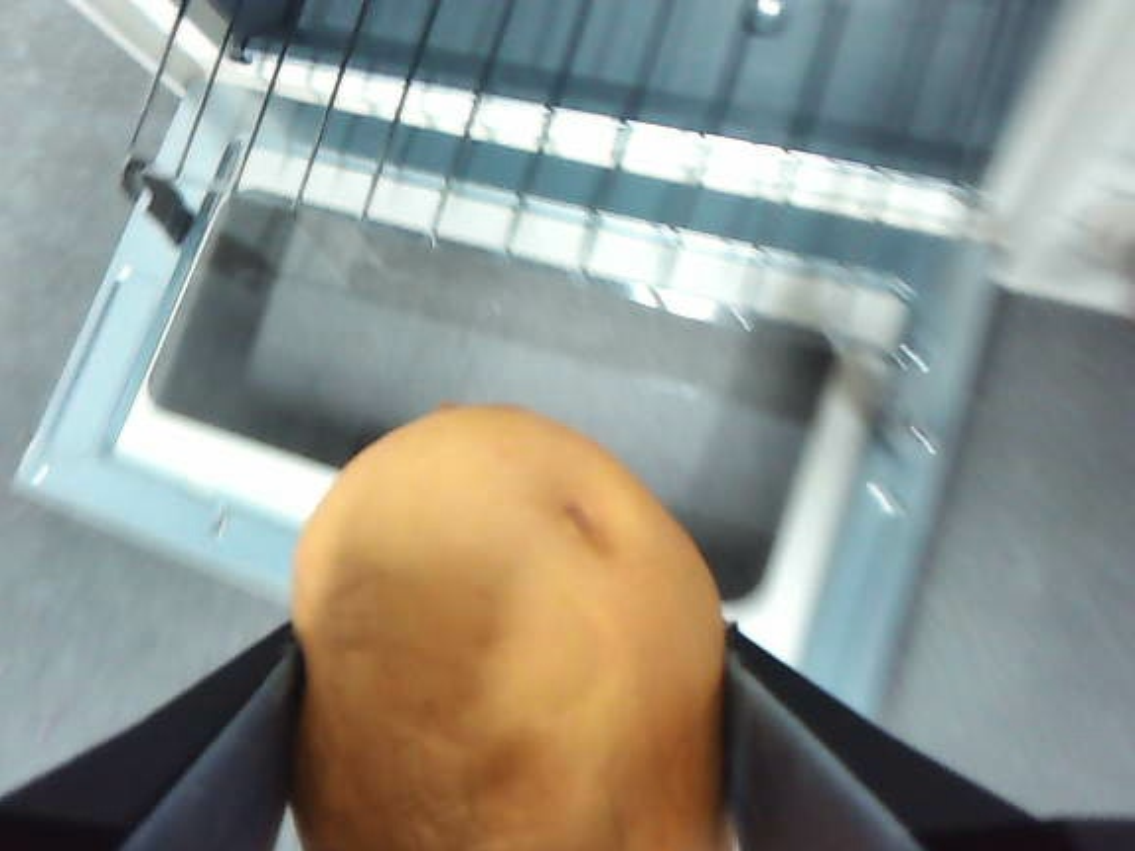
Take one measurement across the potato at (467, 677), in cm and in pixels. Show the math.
True size: about 5.4 cm
Opposite edges: (305, 679), (723, 674)
Apparent size = sqrt((723 - 305)^2 + (679 - 674)^2) = 418 px
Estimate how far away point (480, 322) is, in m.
0.34
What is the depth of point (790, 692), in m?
0.11
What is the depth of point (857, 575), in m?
0.25
